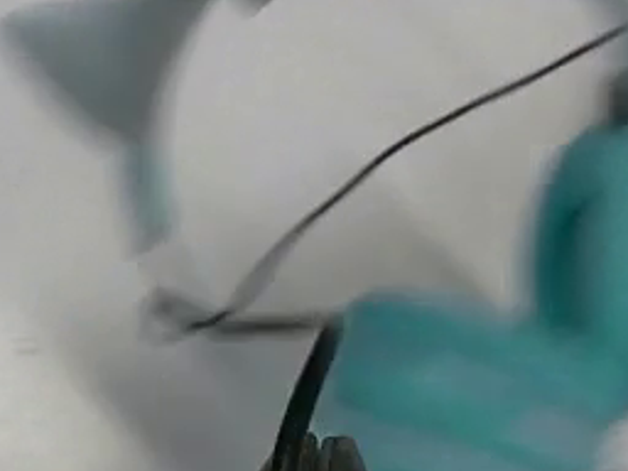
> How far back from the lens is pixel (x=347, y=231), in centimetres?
46.6 centimetres.
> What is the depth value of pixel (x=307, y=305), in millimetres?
442 millimetres.
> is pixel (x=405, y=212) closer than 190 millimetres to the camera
Nope.
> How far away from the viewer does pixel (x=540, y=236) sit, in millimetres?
312 millimetres.
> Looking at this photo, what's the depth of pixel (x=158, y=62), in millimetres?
295 millimetres.
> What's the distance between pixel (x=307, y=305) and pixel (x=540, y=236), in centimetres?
15.4 centimetres.
